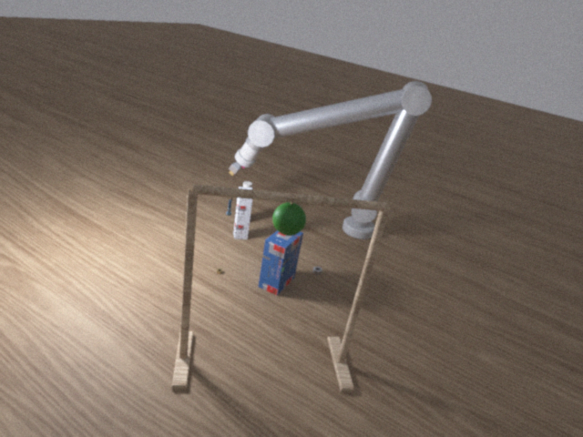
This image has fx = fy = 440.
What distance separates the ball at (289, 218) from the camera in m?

about 0.791 meters

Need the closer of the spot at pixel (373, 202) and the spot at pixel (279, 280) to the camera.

the spot at pixel (373, 202)

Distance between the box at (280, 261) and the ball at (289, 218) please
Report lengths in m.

about 0.397 meters

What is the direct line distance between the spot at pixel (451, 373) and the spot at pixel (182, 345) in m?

about 0.645 meters

